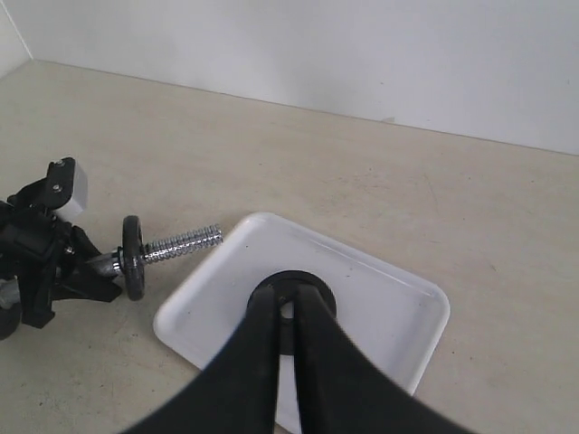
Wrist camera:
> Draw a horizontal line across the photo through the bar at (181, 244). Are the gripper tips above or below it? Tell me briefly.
In the photo, the gripper tips are below the bar at (181, 244).
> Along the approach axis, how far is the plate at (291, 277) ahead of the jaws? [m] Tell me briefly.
0.323 m more.
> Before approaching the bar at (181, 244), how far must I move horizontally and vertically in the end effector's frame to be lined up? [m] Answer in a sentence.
The alignment correction needed for the bar at (181, 244) in the gripper's frame is 0.116 m to the left and 0.147 m down.
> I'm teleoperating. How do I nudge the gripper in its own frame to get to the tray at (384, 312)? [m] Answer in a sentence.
It's 0.101 m to the right, 0.196 m down and 0.285 m forward in the gripper's frame.
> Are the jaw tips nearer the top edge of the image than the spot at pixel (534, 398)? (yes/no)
Yes.
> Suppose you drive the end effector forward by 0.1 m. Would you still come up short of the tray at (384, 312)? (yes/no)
Yes
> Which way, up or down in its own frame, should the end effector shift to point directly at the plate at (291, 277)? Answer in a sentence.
Move the gripper down.
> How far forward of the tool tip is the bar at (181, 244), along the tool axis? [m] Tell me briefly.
0.345 m from the fingertips.
